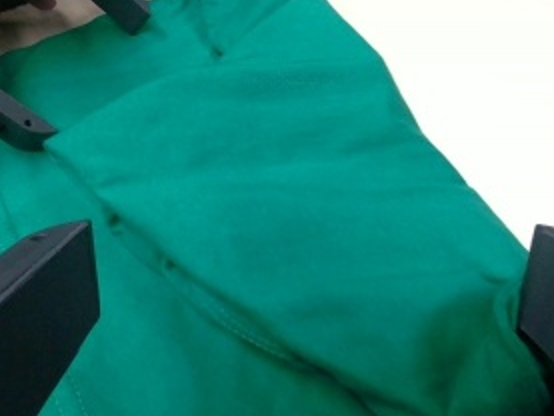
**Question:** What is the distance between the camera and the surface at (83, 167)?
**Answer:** roughly 15.5 cm

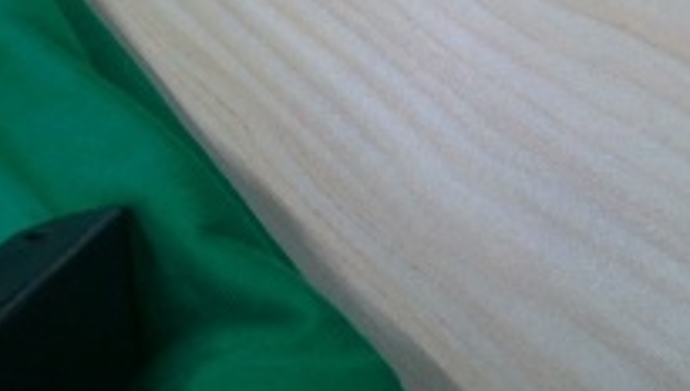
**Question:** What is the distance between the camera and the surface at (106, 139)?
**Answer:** roughly 9.5 cm

